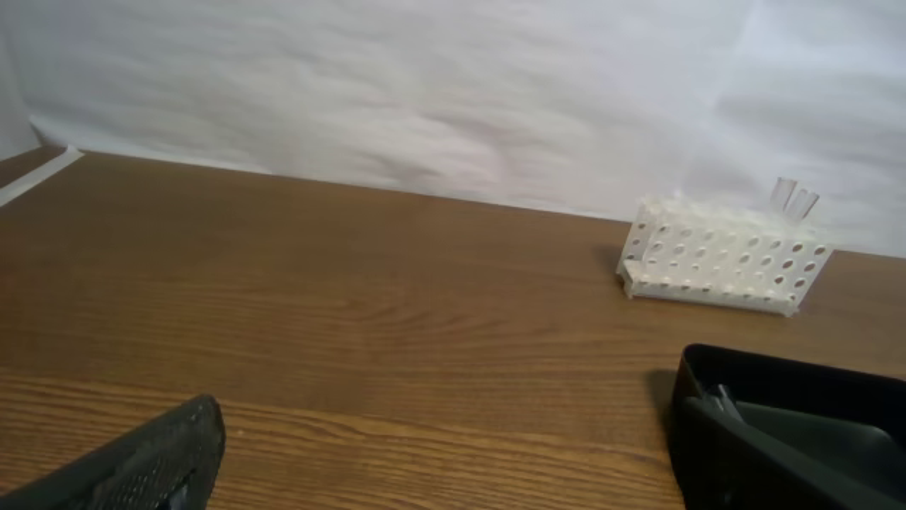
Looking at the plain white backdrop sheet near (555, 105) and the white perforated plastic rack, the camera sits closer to the white perforated plastic rack.
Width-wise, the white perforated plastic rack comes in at 99 millimetres.
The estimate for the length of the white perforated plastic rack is 189 millimetres.
